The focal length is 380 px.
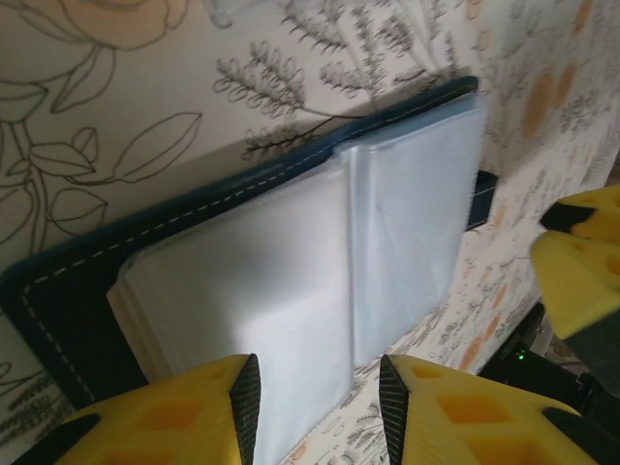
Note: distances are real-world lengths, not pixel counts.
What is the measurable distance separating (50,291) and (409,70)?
0.368ft

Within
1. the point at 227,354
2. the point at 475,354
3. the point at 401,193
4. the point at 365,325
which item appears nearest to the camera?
the point at 227,354

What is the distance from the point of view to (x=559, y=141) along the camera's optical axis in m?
0.270

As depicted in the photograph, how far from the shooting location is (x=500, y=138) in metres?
0.190

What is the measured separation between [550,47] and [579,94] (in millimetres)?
92

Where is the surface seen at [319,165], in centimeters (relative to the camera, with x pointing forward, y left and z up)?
(9.7, -0.2, 1.7)

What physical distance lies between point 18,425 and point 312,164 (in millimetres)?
83

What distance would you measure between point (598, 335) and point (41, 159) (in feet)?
0.582

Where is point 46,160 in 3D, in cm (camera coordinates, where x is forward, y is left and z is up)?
(6.1, 4.4, 1.2)

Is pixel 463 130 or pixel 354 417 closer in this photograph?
pixel 463 130

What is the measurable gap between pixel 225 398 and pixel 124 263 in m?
0.032

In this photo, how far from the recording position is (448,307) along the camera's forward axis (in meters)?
0.229

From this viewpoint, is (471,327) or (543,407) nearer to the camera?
(543,407)

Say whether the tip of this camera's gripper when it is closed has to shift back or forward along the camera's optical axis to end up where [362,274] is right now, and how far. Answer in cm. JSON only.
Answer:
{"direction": "forward", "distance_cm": 3.0}

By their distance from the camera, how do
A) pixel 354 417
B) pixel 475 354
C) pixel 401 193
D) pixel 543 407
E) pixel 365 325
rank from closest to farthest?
pixel 543 407
pixel 401 193
pixel 365 325
pixel 354 417
pixel 475 354

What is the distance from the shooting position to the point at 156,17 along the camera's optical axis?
6.5cm

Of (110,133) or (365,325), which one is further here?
(365,325)

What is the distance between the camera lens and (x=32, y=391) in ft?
0.241

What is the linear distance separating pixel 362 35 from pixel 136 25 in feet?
0.195

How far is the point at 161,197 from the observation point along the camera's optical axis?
0.255 feet

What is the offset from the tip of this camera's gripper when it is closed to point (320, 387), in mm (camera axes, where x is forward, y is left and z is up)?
(36, -1, -19)

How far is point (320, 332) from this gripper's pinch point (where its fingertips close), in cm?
2.3

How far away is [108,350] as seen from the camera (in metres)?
0.078

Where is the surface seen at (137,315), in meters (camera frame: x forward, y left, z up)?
(0.076, 0.036, -0.017)

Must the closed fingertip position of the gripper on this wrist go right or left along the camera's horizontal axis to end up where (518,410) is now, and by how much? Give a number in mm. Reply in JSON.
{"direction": "right", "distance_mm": 33}

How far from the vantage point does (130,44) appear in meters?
0.064

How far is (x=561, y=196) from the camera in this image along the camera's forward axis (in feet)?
1.096
